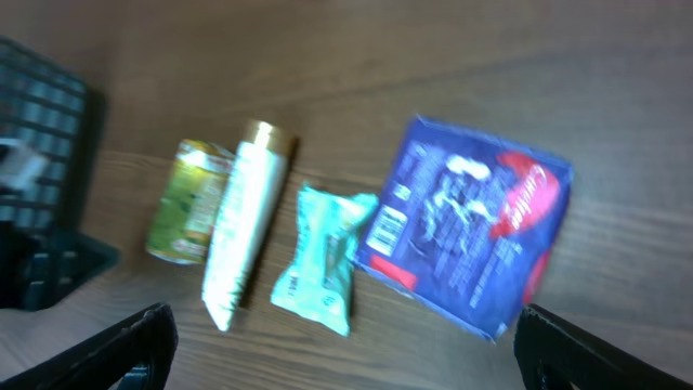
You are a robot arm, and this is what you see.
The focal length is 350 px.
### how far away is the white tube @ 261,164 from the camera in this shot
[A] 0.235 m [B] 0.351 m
B

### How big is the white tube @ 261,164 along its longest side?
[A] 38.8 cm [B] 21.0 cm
B

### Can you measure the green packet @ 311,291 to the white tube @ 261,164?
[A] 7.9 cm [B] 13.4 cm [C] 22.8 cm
B

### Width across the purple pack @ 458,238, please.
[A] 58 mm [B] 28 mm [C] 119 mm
C

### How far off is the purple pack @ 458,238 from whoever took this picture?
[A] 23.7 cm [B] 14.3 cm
A

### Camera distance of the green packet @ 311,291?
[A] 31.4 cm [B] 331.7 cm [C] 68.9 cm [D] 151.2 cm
A

